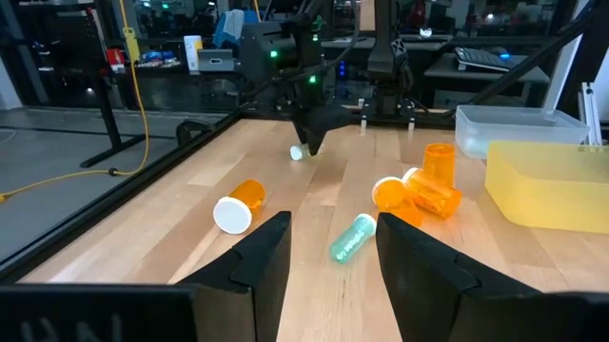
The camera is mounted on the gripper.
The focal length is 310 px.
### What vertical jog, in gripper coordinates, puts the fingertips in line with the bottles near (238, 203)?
9.5 cm down

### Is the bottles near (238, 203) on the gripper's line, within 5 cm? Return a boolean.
False

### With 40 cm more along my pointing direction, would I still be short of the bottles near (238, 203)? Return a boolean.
False

